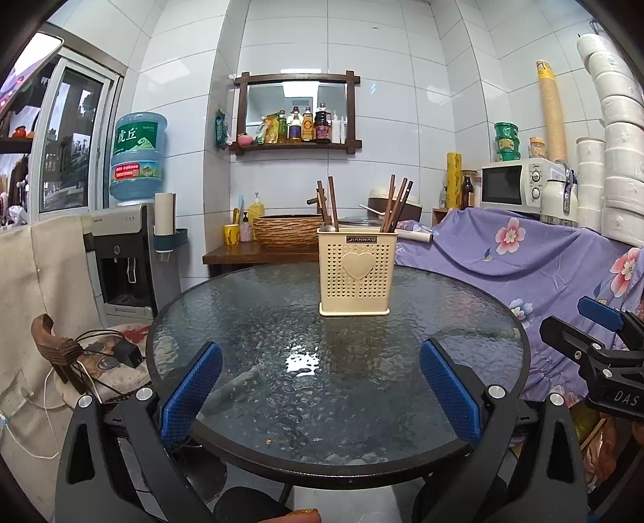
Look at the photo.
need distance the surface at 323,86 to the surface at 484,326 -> ~1.539 metres
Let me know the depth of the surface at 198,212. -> ~1.005 metres
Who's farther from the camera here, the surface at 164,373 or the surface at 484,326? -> the surface at 484,326
